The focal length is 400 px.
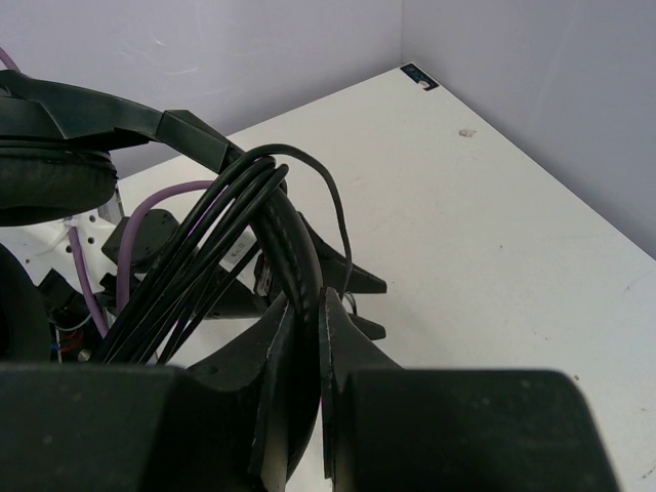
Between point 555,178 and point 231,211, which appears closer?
point 231,211

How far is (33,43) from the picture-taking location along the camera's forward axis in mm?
616

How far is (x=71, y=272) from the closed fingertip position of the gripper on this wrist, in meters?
0.321

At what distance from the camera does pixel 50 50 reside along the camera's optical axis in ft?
2.074

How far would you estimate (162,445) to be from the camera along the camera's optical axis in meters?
0.038

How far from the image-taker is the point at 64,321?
577 millimetres

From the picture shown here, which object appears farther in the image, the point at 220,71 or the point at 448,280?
the point at 220,71

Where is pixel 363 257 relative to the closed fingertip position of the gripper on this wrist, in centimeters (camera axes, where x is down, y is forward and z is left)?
(-0.8, 48.7, -6.2)

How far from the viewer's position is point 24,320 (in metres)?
0.158

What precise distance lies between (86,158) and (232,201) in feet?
0.185

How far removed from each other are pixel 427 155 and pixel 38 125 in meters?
0.698

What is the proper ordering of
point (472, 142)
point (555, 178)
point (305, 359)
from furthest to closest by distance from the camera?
point (472, 142)
point (555, 178)
point (305, 359)

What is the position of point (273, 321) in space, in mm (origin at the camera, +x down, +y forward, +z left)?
(20, 115, 16)

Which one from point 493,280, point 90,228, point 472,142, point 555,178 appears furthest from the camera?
point 472,142

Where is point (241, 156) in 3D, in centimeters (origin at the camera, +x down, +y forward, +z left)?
(-2.9, 12.3, 2.7)

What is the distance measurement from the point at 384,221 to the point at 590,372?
0.355 meters

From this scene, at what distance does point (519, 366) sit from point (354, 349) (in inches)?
19.59

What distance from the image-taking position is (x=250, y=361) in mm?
85

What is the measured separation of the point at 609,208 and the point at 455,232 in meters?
0.242

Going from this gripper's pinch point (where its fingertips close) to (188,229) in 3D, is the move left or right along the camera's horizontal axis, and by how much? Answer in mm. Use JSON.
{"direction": "left", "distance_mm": 36}

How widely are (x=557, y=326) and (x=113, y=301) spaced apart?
1.767 ft

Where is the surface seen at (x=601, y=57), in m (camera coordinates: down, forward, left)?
(-0.262, 0.535, -0.368)

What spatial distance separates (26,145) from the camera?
12.2cm

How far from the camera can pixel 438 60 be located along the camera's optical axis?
0.845 meters

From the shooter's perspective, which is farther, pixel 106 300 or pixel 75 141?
pixel 106 300

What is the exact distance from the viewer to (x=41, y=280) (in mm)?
503

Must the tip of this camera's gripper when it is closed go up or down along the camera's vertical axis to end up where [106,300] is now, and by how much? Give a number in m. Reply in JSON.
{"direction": "down", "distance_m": 0.030}
